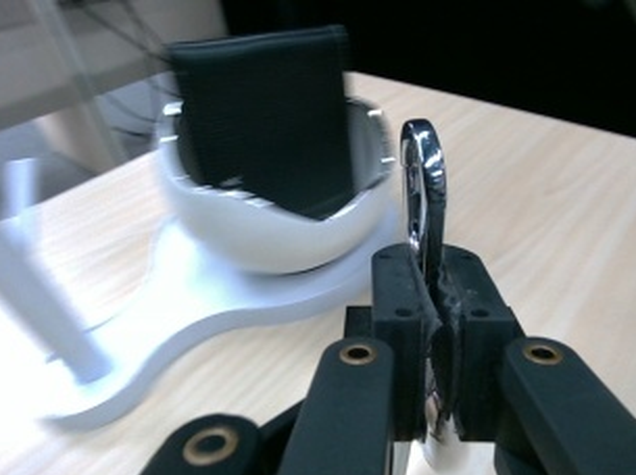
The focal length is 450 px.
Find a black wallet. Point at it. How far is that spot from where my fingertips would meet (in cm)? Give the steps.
Where the fingertips would meet: pixel (424, 280), depth ≈ 11.4 cm
Black wallet: pixel (263, 123), depth ≈ 24.9 cm
Forward = object depth − fingertip depth = 24.9 − 11.4 = 13.5 cm
Right of the fingertips ≈ -7.7 cm
Down from the fingertips ≈ -7.7 cm
Straight-line distance = √(forward² + right² + down²) = √(13.5² + (-7.7)² + (-7.7)²) = 17.3 cm
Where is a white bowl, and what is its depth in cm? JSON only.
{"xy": [270, 240], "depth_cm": 23.5}
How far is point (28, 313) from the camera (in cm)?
19.4
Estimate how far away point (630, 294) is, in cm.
27.3
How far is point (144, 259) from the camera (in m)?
0.316
